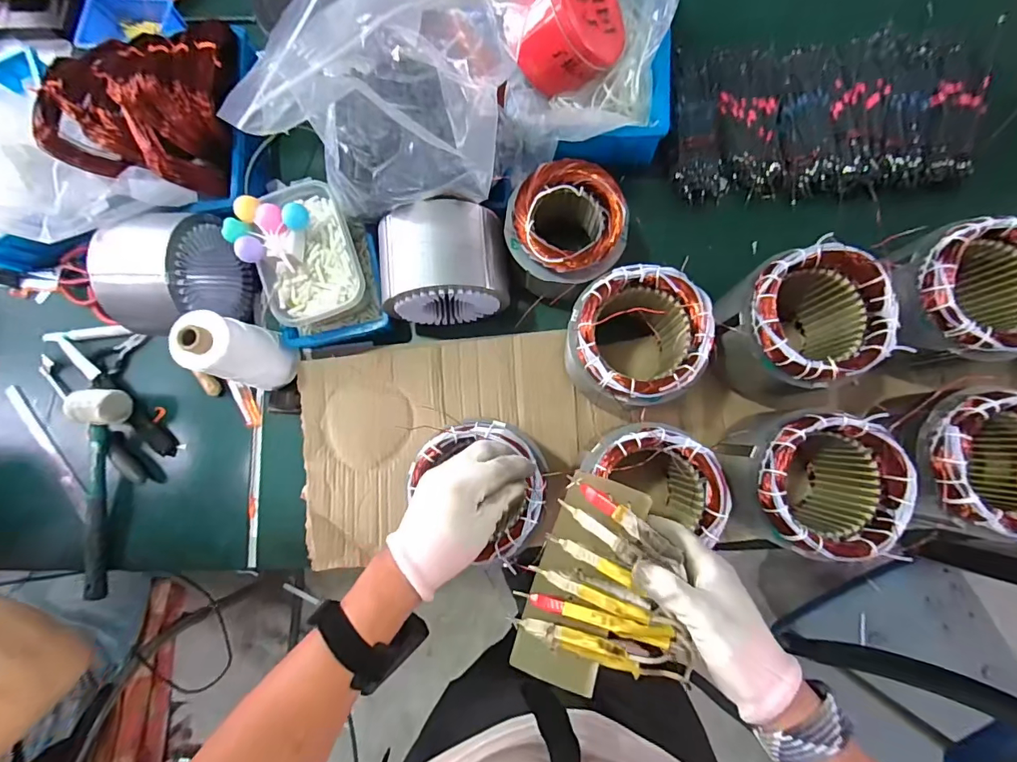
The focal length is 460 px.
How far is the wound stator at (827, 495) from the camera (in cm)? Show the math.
Edges: (725, 475), (917, 475)
Real span across the line of sight ~ 22.2 cm
Span in pixels = 917 - 725 = 192 px
Distance from the camera = focal length * real span / span in pixels = 460 * 22.2 / 192 = 53.2 cm
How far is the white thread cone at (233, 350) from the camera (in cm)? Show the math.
Edges: (170, 330), (297, 370)
Real span across the line of sight ~ 16.5 cm
Span in pixels = sqrt((297 - 170)**2 + (370 - 330)**2) = 133 px
Distance from the camera = focal length * real span / span in pixels = 460 * 16.5 / 133 = 57.1 cm
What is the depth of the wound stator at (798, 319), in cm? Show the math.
Edges: (719, 358), (895, 292)
Real span across the line of sight ~ 22.2 cm
Span in pixels = sqrt((895 - 719)**2 + (358 - 292)**2) = 188 px
Distance from the camera = focal length * real span / span in pixels = 460 * 22.2 / 188 = 54.3 cm
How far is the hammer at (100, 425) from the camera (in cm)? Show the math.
Edges: (84, 388), (107, 594)
Real span across the line of sight ~ 27.8 cm
Span in pixels = sqrt((107 - 84)**2 + (594 - 388)**2) = 207 px
Distance from the camera = focal length * real span / span in pixels = 460 * 27.8 / 207 = 61.8 cm
